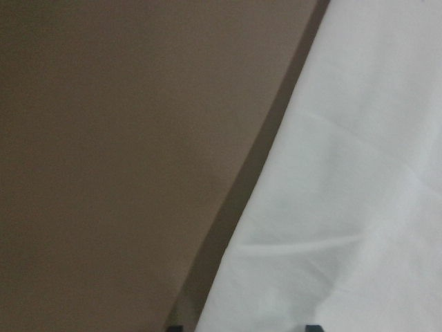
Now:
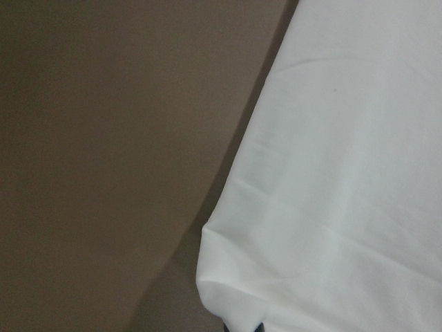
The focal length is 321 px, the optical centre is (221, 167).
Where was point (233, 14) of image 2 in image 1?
out of view
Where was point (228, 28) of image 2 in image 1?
out of view
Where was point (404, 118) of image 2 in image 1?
out of view
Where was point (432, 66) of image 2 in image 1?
out of view
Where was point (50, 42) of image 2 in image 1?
out of view
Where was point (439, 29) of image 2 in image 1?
out of view
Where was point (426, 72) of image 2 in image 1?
out of view
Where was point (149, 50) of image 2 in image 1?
out of view
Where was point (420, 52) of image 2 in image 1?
out of view
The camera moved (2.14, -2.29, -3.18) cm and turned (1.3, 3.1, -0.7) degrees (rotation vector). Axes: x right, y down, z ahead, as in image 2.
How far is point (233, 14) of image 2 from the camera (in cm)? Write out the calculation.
Same point in image 1: out of view, so can't triangulate
Depth by eye ~ 19.4 cm
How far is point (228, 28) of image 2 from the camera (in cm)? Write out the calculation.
Same point in image 1: out of view, so can't triangulate
Depth by eye ~ 19.4 cm
